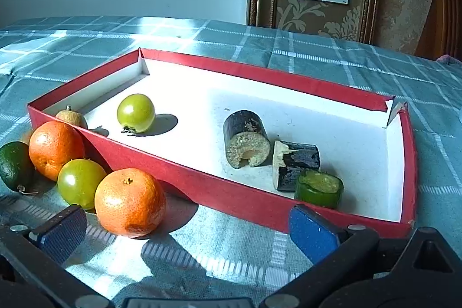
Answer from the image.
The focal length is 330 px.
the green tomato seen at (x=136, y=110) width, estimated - 3.4 cm.
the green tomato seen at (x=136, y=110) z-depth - 27.5 cm.
